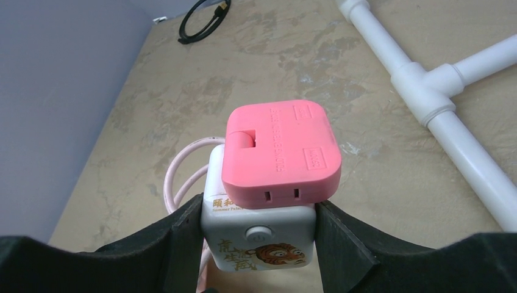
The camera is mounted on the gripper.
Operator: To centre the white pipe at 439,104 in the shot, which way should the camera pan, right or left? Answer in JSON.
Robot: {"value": "right"}
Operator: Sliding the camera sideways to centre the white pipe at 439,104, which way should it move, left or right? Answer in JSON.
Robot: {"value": "right"}
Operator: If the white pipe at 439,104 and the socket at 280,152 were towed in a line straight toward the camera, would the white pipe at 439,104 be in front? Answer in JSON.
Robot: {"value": "no"}
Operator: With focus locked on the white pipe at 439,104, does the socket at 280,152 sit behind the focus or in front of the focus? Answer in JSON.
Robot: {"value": "in front of the focus"}
